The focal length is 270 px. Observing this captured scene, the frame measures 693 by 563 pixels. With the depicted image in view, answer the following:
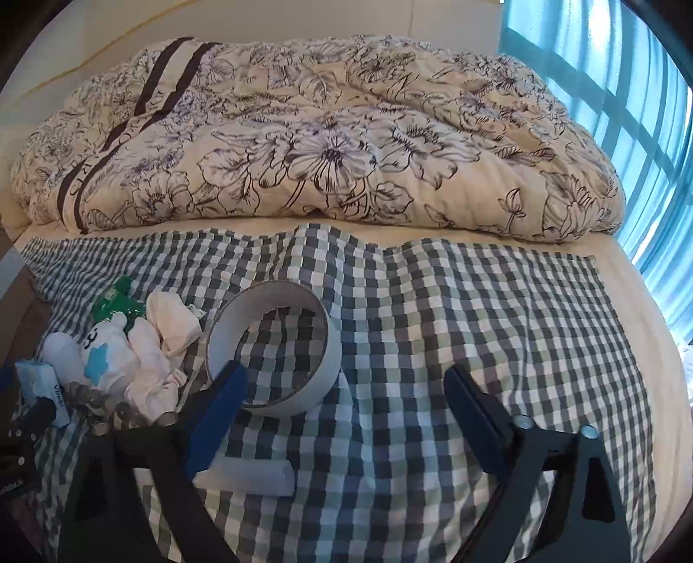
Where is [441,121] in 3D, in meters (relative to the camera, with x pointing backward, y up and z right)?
(-0.284, 0.223, 0.125)

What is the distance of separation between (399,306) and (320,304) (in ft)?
0.225

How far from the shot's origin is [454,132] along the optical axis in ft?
0.847

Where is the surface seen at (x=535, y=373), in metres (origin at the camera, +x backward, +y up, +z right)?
(-0.153, -0.060, 0.139)

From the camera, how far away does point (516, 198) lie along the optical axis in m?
0.216

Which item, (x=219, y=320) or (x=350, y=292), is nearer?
(x=219, y=320)

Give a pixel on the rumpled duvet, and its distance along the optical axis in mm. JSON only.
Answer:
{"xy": [325, 143], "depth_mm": 245}

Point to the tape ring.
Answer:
(271, 347)

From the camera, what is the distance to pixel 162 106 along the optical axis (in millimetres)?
394

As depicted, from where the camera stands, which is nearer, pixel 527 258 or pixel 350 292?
pixel 350 292

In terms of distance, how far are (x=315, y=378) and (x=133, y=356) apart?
11.2cm

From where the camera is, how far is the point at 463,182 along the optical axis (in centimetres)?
22.4

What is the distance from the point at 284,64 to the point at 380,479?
25.83 inches

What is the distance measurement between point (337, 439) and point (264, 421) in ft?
0.152

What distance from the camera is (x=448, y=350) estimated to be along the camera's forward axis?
16.5 cm

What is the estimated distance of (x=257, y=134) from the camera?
0.264 m

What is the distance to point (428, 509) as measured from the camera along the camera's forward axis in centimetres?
10.1

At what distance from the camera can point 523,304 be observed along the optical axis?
18.9cm

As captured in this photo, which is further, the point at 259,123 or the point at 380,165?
the point at 259,123
